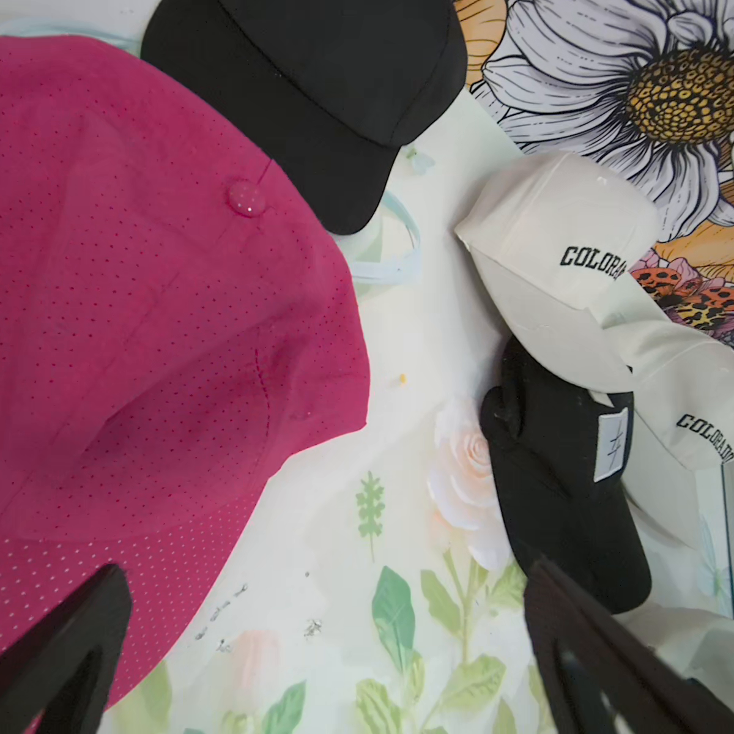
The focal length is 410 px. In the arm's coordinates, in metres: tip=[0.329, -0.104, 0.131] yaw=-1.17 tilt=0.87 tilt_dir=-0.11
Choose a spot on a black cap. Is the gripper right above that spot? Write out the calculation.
Black cap: pixel (558, 439)
Going straight down, the gripper lands at: (213, 532)
Offset right in the picture: about 0.242 m
Offset up in the picture: about 0.045 m
Picture right, in the arm's axes = (cos(yaw), sin(yaw)) = (cos(-1.17), sin(-1.17)) = (0.390, -0.921)
Picture up, in the arm's axes = (-sin(yaw), cos(yaw)) = (0.921, 0.390)
Move = offset right * picture right + offset up * picture up = 0.242 * (0.390, -0.921) + 0.045 * (0.921, 0.390) = (0.136, -0.205) m
Target = tip + move = (0.329, -0.104) + (0.136, -0.205) = (0.465, -0.309) m
Length of the move = sqrt(0.136^2 + (-0.205)^2) = 0.246 m
Lined up (within 0.02 m)? 0.246 >= 0.02, so no
